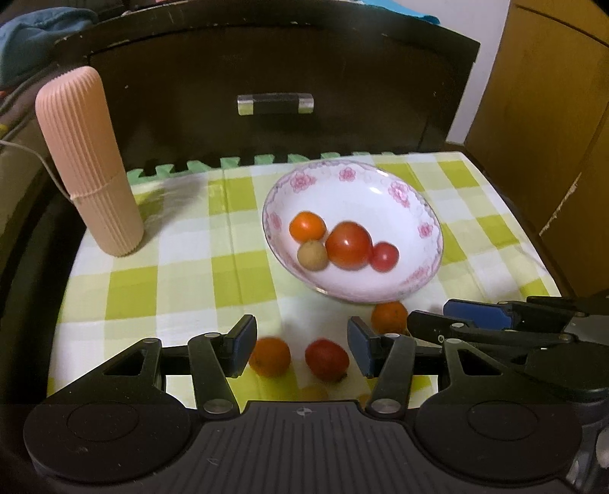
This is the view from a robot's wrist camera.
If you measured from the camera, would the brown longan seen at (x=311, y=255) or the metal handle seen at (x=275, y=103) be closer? The brown longan.
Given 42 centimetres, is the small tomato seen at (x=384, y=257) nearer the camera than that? Yes.
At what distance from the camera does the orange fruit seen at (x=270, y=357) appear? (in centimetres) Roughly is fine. 20 centimetres.
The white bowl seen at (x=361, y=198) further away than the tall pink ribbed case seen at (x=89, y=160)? Yes.
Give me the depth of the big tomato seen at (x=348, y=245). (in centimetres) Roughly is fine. 25 centimetres.
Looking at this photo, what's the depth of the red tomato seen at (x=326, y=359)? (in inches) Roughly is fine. 8 inches.
